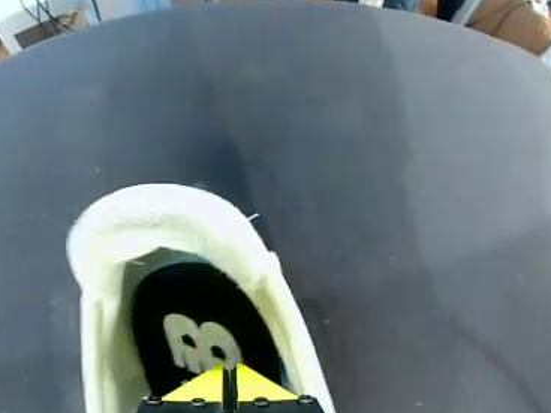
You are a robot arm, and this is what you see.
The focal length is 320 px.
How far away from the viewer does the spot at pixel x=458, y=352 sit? Roughly 7.3 in
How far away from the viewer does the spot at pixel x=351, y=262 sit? Roughly 7.7 in
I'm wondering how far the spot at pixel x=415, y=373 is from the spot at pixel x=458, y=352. Roughly 1.7 in
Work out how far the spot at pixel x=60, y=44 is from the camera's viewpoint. Roughly 9.0 in
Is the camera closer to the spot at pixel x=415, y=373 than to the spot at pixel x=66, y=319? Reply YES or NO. NO
